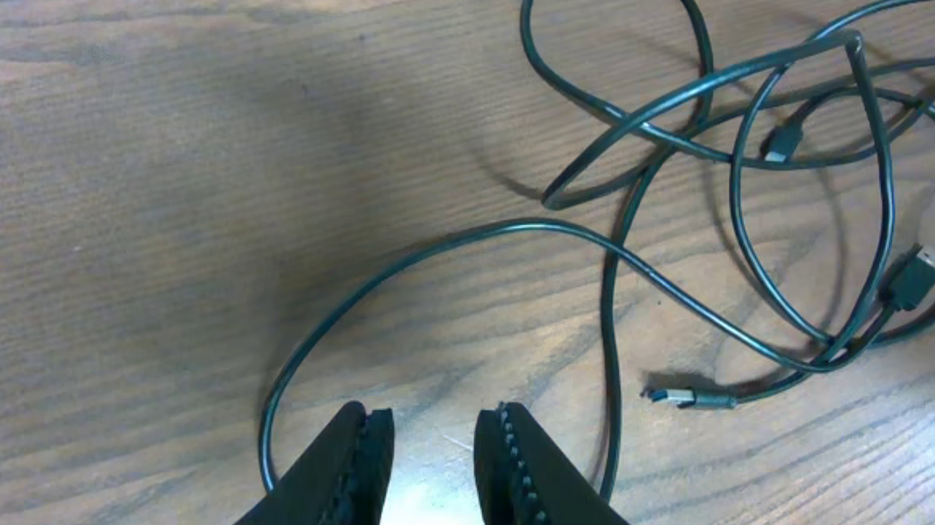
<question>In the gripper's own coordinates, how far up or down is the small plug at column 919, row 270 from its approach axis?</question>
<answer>4.9 cm down</answer>
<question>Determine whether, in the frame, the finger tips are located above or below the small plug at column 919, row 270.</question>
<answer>below</answer>
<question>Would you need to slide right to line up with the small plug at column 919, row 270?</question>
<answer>yes</answer>
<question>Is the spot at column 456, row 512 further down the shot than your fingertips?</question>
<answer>yes</answer>
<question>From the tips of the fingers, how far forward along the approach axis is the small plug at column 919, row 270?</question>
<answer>about 15.4 cm</answer>
